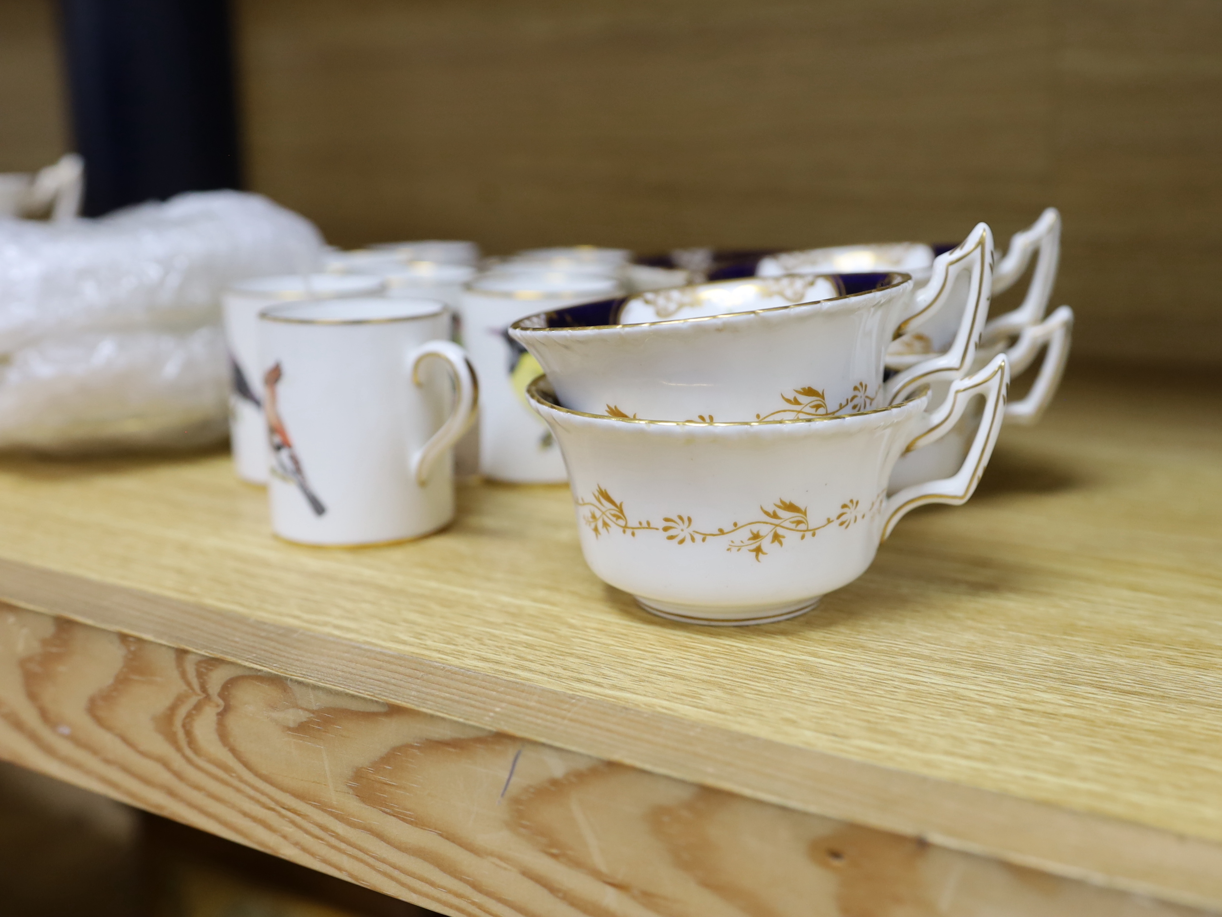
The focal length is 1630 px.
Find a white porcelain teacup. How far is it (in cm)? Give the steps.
Position in the image: (750, 344)
Endpoints: (542, 366), (984, 318)
Span in pixels = √((984 - 542)² + (366 - 318)²) = 445 px
Actual span ≈ 10.1 cm
Distance = focal length · actual span / span in pixels = 1630 · 10.1 / 445 = 37.0 cm
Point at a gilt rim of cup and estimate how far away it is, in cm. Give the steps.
Position in the image: (545, 387)
Endpoints: (528, 396), (922, 402)
Span in pixels = √((922 - 528)² + (402 - 396)²) = 394 px
Actual span ≈ 9.5 cm
Distance = focal length · actual span / span in pixels = 1630 · 9.5 / 394 = 39.3 cm
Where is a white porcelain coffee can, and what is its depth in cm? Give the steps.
Position in the image: (363, 420)
Endpoints: (357, 543), (366, 299)
Span in pixels = √((366 - 357)² + (543 - 299)²) = 244 px
Actual span ≈ 6.6 cm
Distance = focal length · actual span / span in pixels = 1630 · 6.6 / 244 = 44.1 cm
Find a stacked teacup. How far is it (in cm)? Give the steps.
Position in the image: (757, 428)
Endpoints: (572, 486), (1005, 358)
Span in pixels = √((1005 - 572)² + (486 - 358)²) = 452 px
Actual span ≈ 10.3 cm
Distance = focal length · actual span / span in pixels = 1630 · 10.3 / 452 = 37.1 cm
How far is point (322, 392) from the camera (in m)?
0.43
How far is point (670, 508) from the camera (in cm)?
36.5
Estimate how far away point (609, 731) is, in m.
0.33
